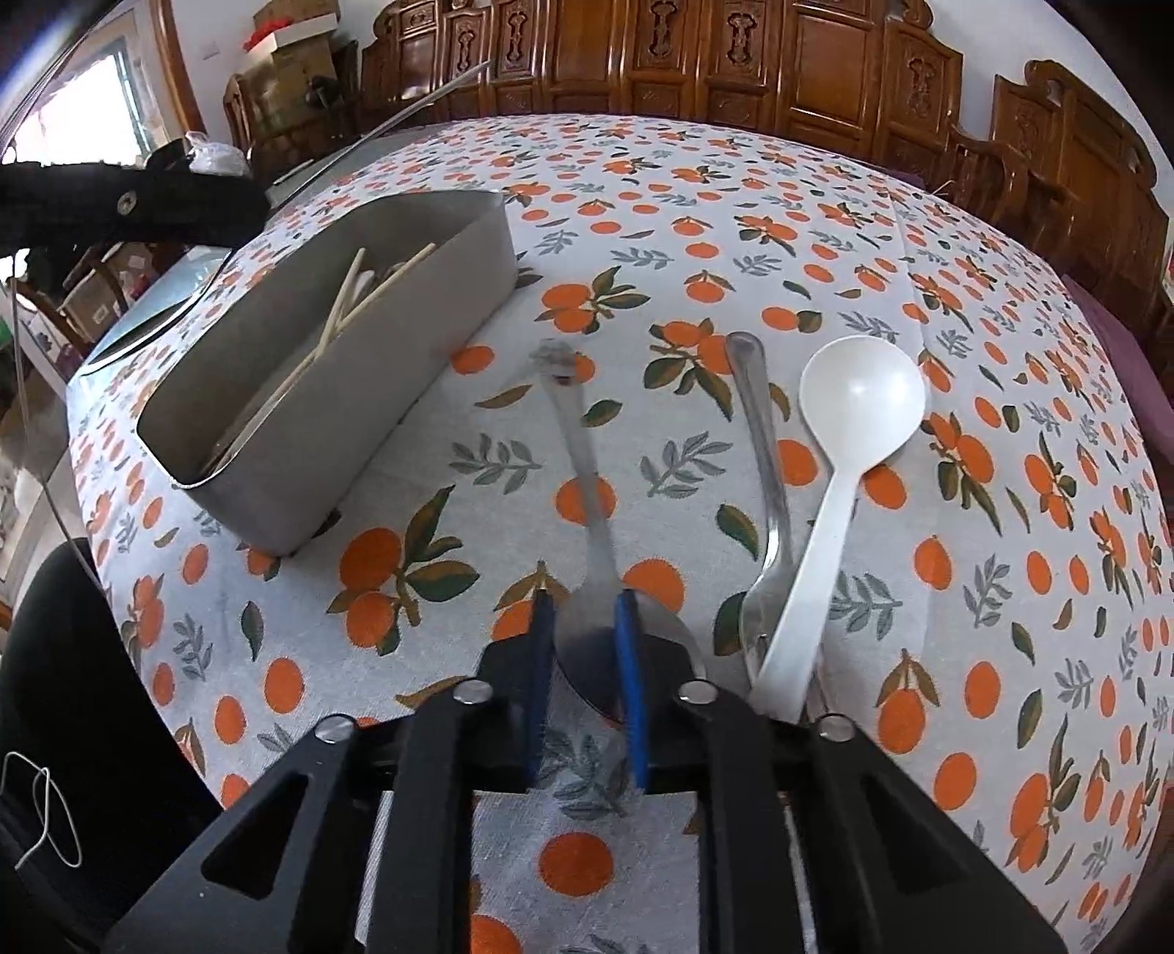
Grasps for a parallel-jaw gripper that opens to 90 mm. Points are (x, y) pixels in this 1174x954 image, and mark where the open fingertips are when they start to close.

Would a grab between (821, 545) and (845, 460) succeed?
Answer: No

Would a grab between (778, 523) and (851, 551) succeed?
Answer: Yes

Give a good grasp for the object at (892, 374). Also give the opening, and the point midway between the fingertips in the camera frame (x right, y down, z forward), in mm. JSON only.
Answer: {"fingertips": [[784, 484], [881, 516]], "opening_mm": 40, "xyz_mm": [88, 2, 143]}

